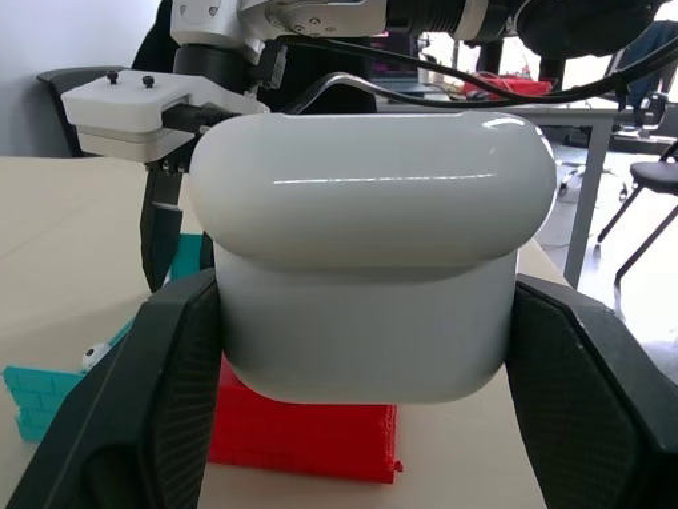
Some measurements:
Tell me the distance between the camera and the case at (374, 267). I need it in centimeters. A rough figure will do.
Answer: 8 centimeters
When you look at this picture and think about how far things are from the camera, which would you say is nearer, point (332, 235) or point (303, 500)?
Answer: Point (332, 235)
Could you estimate how far point (252, 148) is from the camera? I need it in centimeters. A rough figure will do.
Answer: 8 centimeters
What is the distance between the camera and point (149, 371)? I need it in centimeters. A rough figure will do.
Answer: 7 centimeters
Report the depth value at point (425, 359). I need it in centimeters. A rough figure will do.
Answer: 9 centimeters
How far away from the viewer does point (558, 349) sit? I need it in centimeters. A rough figure will do.
Answer: 8 centimeters
In this picture, how far from the camera is point (283, 173)? I need it in centimeters. A rough figure will do.
Answer: 7 centimeters
